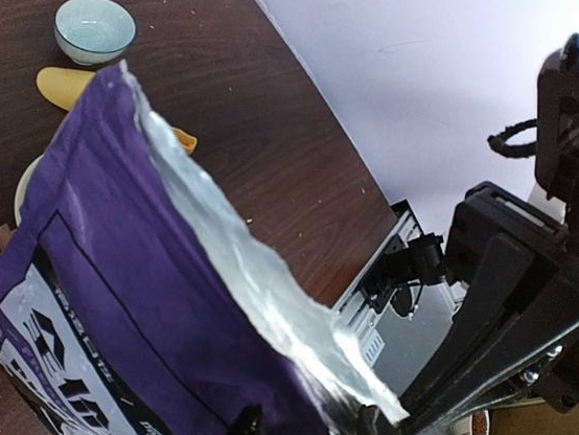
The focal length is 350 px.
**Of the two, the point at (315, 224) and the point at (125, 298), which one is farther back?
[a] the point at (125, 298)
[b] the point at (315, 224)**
[b]

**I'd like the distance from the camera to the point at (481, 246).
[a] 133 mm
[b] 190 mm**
[a]

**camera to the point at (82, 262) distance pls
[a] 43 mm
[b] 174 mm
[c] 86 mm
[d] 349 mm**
[c]

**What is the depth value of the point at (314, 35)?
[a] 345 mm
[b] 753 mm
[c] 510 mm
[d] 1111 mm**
[b]

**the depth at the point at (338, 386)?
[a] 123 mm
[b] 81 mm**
[b]

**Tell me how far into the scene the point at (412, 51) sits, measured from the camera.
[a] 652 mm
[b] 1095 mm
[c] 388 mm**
[a]

